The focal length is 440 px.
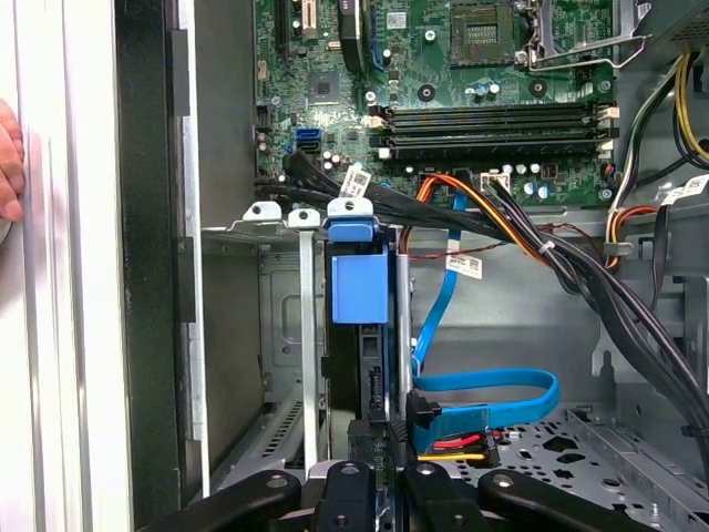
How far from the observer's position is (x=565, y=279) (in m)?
0.245

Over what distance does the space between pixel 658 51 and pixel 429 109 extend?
0.486ft

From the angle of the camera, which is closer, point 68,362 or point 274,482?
point 274,482

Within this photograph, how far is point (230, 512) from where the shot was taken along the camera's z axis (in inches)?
3.55

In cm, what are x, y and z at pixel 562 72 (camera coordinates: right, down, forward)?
(14.4, -13.7, 29.8)

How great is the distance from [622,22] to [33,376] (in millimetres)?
502

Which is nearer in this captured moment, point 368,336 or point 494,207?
point 368,336

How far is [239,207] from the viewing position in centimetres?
26.9

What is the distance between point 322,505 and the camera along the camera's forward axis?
0.294 feet

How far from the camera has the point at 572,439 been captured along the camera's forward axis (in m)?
0.280

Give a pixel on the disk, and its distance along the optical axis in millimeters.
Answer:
(365, 378), 176 millimeters

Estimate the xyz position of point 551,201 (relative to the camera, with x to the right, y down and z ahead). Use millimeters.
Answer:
(137, -49, 302)

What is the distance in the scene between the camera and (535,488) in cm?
9.6

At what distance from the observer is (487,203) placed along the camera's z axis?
25.6 cm

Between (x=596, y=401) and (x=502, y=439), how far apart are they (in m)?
0.088

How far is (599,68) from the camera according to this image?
29.5 cm

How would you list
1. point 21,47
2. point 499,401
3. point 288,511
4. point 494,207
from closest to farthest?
point 288,511, point 494,207, point 499,401, point 21,47

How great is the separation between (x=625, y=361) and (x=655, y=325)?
2.25 inches
